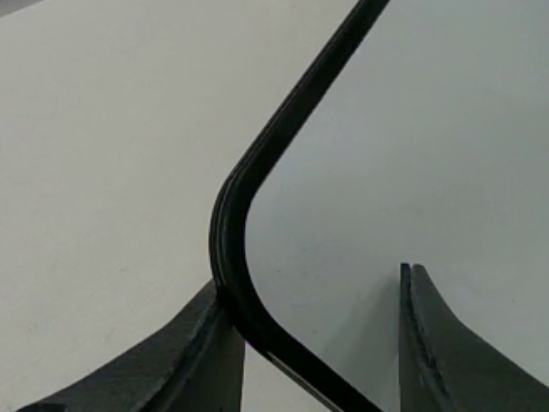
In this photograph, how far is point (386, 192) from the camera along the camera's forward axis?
0.151 metres

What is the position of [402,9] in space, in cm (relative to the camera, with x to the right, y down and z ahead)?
(3.4, -5.2, 17.1)

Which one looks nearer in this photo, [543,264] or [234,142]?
[543,264]

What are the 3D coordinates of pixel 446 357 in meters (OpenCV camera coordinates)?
(0.025, 0.022, 0.092)

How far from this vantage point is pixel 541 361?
6.67 inches

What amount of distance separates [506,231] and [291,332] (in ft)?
0.259

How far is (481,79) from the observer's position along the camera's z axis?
184 millimetres

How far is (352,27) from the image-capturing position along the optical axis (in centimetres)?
15.9

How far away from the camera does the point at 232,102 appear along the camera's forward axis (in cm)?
43.5

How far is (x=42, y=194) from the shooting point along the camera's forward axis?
0.410 m

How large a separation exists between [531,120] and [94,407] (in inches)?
6.28

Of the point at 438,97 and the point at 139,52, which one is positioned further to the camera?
the point at 139,52

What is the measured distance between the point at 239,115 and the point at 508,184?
26.9cm

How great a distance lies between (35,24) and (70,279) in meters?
0.213

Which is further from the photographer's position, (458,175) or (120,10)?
(120,10)

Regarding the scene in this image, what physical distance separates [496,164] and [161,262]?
23.9 centimetres

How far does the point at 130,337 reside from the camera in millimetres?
356

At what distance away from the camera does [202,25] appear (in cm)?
47.5

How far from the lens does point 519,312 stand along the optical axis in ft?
0.556

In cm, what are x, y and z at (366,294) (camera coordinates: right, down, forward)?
(2.0, 1.9, 14.0)

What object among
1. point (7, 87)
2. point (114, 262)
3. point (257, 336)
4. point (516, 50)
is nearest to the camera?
point (257, 336)

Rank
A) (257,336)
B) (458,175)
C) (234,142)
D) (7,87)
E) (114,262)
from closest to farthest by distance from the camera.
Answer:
(257,336), (458,175), (114,262), (234,142), (7,87)

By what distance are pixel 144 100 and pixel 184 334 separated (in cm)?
35.6
